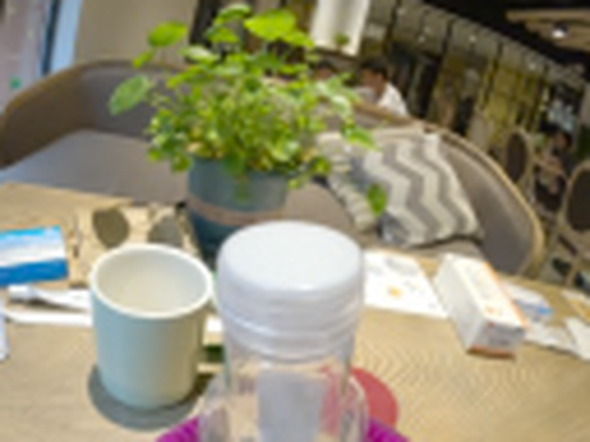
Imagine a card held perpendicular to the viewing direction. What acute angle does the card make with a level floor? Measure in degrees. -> around 67°
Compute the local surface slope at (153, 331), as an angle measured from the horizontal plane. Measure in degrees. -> around 88°
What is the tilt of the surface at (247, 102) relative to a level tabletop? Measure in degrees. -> around 45°
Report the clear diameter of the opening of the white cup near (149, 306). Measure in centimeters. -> around 8 cm
